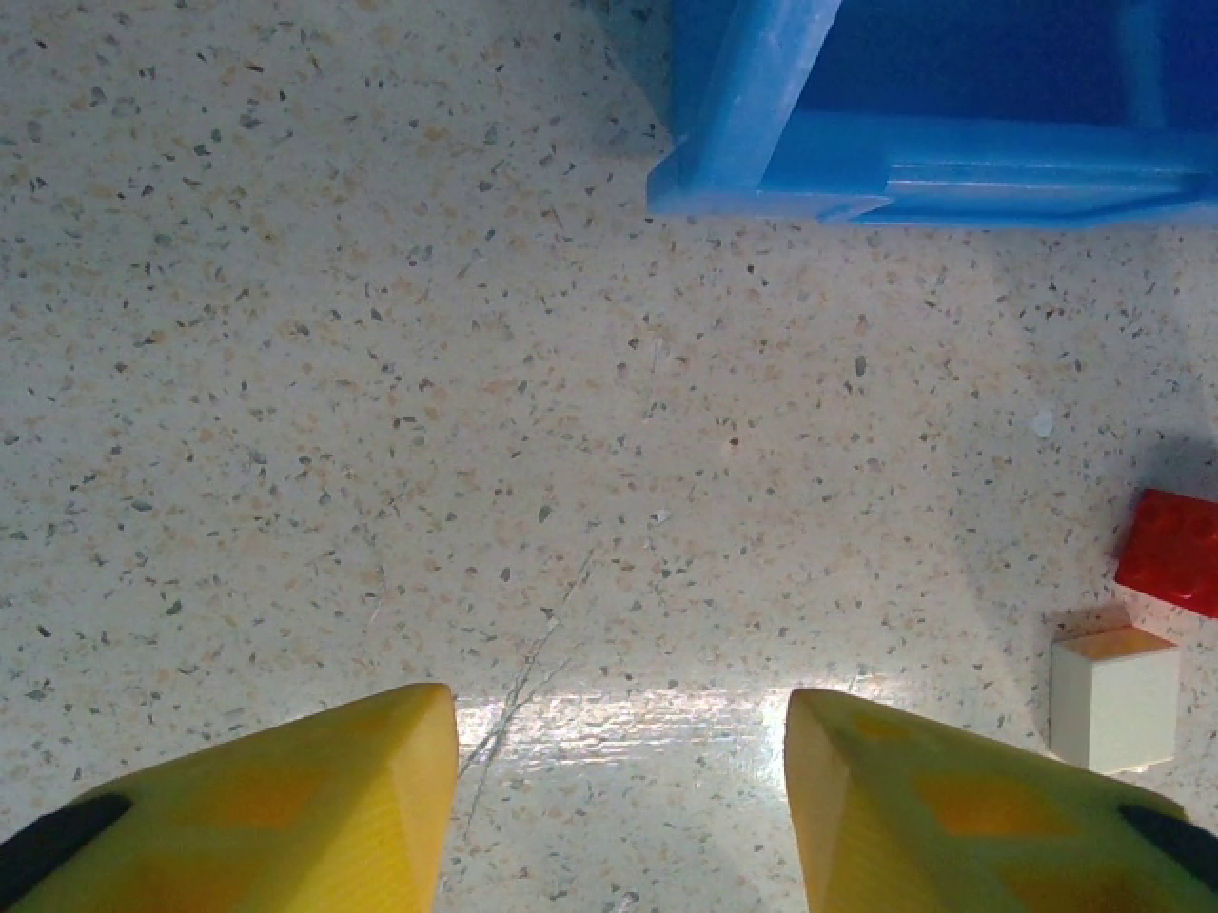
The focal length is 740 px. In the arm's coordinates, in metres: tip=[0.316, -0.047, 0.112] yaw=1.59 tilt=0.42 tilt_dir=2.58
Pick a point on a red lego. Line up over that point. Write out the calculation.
Red lego: pixel (1169, 562)
Going straight down, the gripper lands at: (528, 539)
Gap right in the picture ≈ 0.186 m
Gap up in the picture ≈ -0.014 m
Picture right, in the arm's axes = (cos(yaw), sin(yaw)) = (cos(1.59), sin(1.59)) = (-0.019, 1.000)
Picture up, in the arm's axes = (-sin(yaw), cos(yaw)) = (-1.000, -0.019)
Move = gap right × picture right + gap up × picture up = 0.186 × (-0.019, 1.000) + (-0.014) × (-1.000, -0.019) = (0.010, 0.186) m
New position = tip + move = (0.316, -0.047) + (0.010, 0.186) = (0.326, 0.139) m
Distance to move = √(0.010² + 0.186²) = 0.186 m
Lined up before the move (within 0.02 m)? 0.186 ≥ 0.02, so no
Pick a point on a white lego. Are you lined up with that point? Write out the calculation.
White lego: pixel (1114, 695)
Going straight down, the gripper lands at: (528, 539)
Gap right in the picture ≈ 0.172 m
Gap up in the picture ≈ -0.054 m
Picture right, in the arm's axes = (cos(yaw), sin(yaw)) = (cos(1.59), sin(1.59)) = (-0.019, 1.000)
Picture up, in the arm's axes = (-sin(yaw), cos(yaw)) = (-1.000, -0.019)
Move = gap right × picture right + gap up × picture up = 0.172 × (-0.019, 1.000) + (-0.054) × (-1.000, -0.019) = (0.051, 0.173) m
New position = tip + move = (0.316, -0.047) + (0.051, 0.173) = (0.367, 0.126) m
Distance to move = √(0.051² + 0.173²) = 0.180 m
Lined up (within 0.02 m)? 0.180 ≥ 0.02, so no
